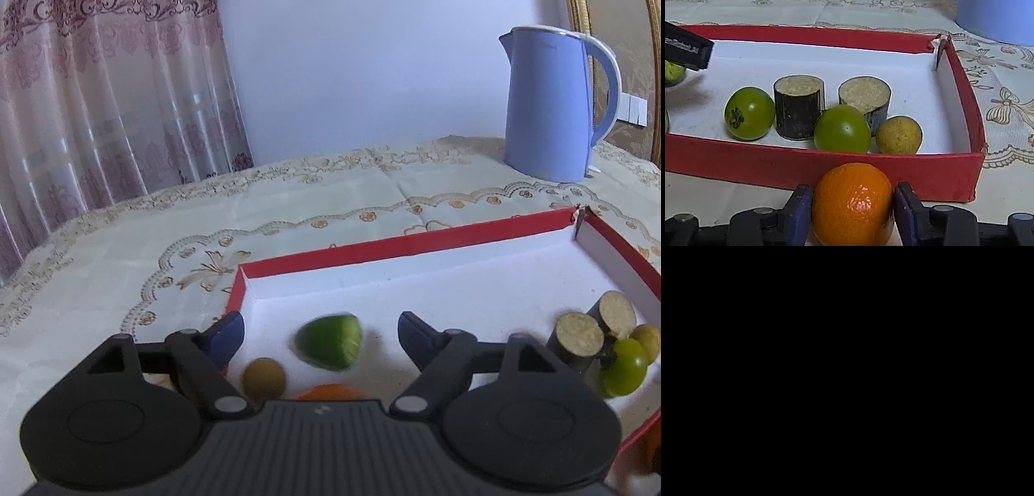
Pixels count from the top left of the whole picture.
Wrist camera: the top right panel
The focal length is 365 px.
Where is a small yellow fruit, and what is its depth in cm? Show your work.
Position in the image: (898, 135)
Edges: (875, 135), (923, 135)
Size in pixels = 923 - 875 = 48 px
Real size ≈ 2.9 cm
Depth = focal length × real size / size in pixels = 365 × 2.9 / 48 = 22.1 cm
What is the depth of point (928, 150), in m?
0.239
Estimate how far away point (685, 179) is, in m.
0.201
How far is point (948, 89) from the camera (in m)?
0.298
